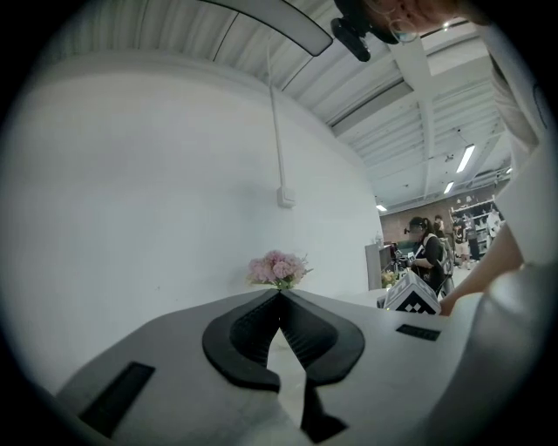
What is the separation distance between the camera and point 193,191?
0.426 meters

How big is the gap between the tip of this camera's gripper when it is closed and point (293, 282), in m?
0.246

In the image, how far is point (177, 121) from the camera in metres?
0.412

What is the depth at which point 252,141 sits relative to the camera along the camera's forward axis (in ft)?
2.095

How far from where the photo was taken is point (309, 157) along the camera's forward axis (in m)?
0.939

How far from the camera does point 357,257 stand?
1075 mm

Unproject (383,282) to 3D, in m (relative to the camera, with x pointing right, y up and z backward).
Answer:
(1.032, -0.596, -1.054)

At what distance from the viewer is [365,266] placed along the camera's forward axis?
3.846 ft

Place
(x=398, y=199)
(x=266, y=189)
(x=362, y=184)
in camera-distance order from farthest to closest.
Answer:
1. (x=398, y=199)
2. (x=362, y=184)
3. (x=266, y=189)

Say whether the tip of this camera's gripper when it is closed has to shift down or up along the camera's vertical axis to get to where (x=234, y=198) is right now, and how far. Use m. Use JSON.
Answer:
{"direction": "up", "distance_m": 0.157}

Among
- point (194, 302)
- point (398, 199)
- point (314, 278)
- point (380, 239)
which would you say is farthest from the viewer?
point (398, 199)

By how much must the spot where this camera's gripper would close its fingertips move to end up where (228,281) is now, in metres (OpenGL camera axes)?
(-0.192, -0.158, -0.324)

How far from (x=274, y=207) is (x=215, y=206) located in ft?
0.884

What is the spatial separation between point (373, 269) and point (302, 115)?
173.3 centimetres

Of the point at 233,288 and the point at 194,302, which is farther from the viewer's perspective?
the point at 233,288

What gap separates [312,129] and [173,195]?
52.85 inches

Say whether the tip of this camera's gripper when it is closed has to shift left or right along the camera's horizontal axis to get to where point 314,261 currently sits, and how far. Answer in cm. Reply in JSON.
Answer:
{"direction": "right", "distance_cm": 18.6}

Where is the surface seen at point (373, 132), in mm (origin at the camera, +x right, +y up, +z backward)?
(1459, 1417, -1554)

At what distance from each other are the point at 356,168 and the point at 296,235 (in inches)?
67.48

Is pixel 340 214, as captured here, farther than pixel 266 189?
Yes

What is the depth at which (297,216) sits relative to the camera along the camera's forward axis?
711 mm

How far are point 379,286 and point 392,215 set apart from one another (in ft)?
19.634

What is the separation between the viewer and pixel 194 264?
38.2cm

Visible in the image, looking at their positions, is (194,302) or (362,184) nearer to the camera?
(194,302)

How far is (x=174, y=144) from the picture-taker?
1.313 ft

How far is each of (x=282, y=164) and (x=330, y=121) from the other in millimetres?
1411

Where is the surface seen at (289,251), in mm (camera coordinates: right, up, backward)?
(48, -136, -626)
